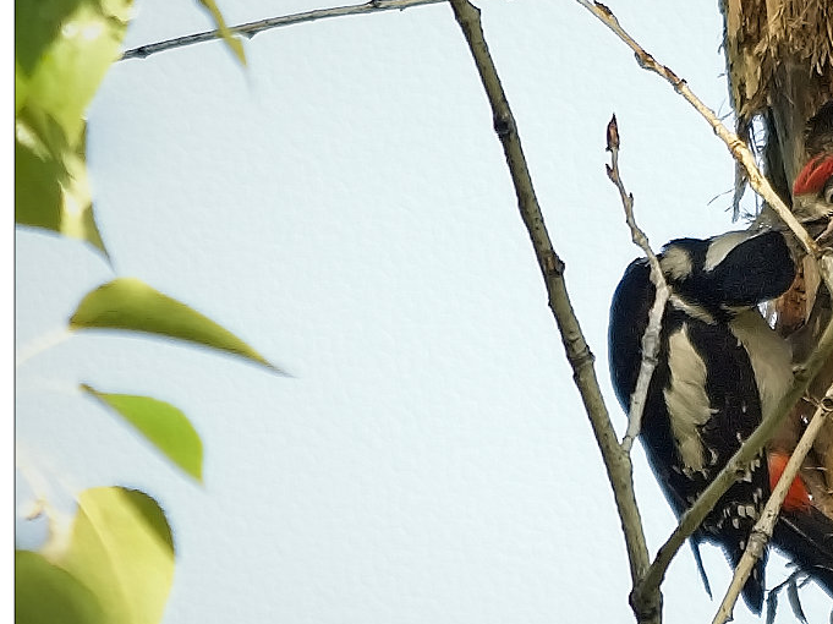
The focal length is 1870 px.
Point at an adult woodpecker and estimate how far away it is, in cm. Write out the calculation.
Position in the image: (722, 399)
Edge pixels: (673, 242), (758, 611)
Apparent size = √((758 - 673)² + (611 - 242)²) = 379 px
True size ≈ 15.7 cm
Distance from the camera = focal length · true size / apparent size = 1870 · 15.7 / 379 = 77.5 cm
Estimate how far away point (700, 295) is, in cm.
77.8
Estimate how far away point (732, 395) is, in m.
0.780
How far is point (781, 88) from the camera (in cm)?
70.3
